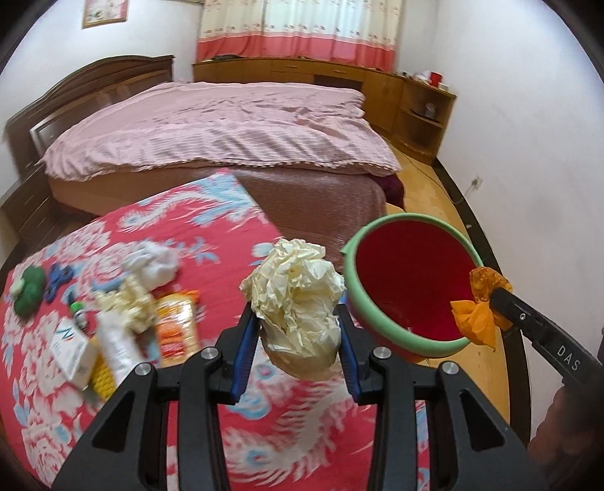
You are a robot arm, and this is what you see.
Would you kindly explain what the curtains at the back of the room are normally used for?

They are normally used to cover a window for privacy and to block out light.

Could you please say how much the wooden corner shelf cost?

Sorry, the photo can't show that.

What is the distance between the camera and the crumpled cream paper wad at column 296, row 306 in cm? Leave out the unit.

9.8

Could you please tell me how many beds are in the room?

One bed.

